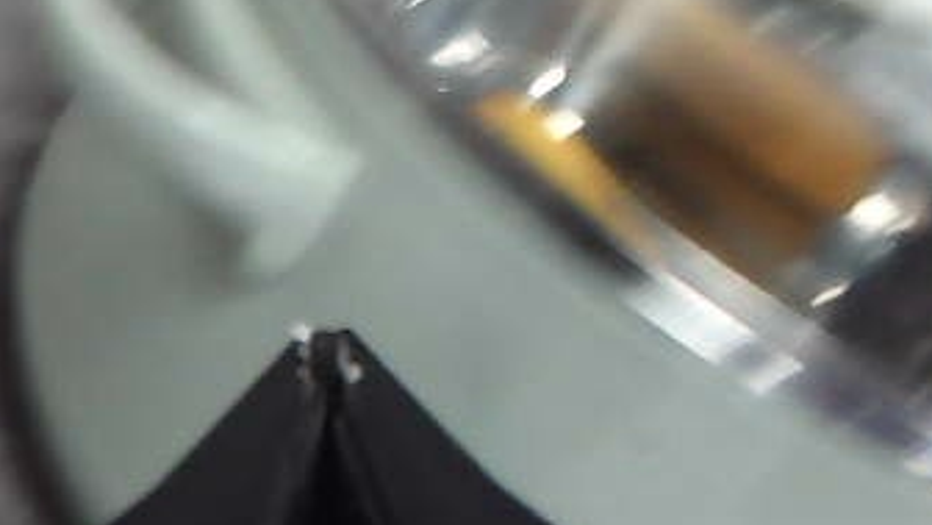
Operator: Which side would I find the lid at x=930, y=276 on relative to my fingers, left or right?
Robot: right
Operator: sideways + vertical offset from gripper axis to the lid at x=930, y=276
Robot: 157 millimetres to the right and 82 millimetres down
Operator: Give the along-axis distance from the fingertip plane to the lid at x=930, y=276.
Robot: 179 millimetres
